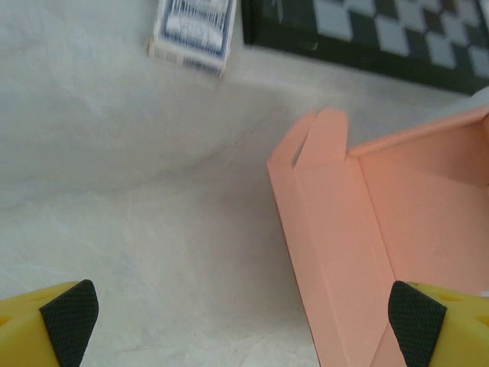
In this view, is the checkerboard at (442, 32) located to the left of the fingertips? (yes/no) No
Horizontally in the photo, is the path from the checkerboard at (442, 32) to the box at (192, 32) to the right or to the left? Left
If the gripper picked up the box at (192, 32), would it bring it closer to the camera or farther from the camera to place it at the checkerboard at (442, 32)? Farther
